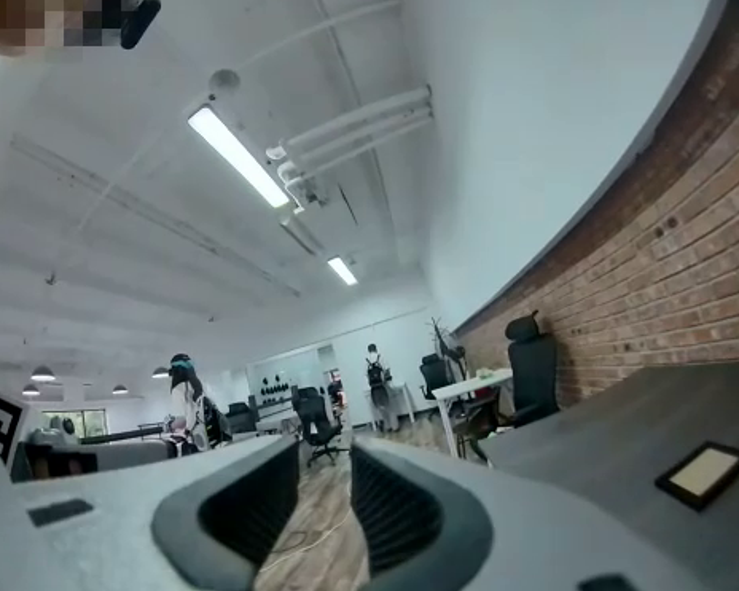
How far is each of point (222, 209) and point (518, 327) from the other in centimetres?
336.3

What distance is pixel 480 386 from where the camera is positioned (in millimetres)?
2022

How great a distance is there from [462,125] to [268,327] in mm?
5110

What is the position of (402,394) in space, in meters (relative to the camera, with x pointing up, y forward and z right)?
(-1.924, 4.533, 0.681)

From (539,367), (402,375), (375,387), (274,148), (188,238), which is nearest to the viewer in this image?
(539,367)

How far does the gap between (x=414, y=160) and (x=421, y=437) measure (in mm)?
3737

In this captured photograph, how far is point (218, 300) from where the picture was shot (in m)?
4.488

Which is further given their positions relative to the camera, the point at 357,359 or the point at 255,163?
the point at 357,359

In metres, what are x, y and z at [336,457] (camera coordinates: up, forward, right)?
(-2.522, 3.231, -0.438)

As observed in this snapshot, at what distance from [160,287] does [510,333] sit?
16.699ft

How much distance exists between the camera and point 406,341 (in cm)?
492.2

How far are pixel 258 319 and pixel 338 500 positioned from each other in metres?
4.160

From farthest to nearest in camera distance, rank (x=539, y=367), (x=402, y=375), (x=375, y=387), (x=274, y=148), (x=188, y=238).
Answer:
(x=402, y=375)
(x=375, y=387)
(x=188, y=238)
(x=274, y=148)
(x=539, y=367)

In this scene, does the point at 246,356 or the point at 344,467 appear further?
the point at 246,356

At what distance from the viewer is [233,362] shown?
4.471 m

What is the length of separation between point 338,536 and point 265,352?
154.43 inches

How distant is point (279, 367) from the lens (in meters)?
4.519

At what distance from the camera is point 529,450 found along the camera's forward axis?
59.6 centimetres

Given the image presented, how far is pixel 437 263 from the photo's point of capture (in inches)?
152.55

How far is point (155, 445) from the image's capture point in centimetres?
12.5

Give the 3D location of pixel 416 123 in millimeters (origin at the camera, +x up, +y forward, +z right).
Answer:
(1388, 1789, 416)

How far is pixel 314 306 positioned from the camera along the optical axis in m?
5.174

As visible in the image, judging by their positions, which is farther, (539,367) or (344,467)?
(344,467)
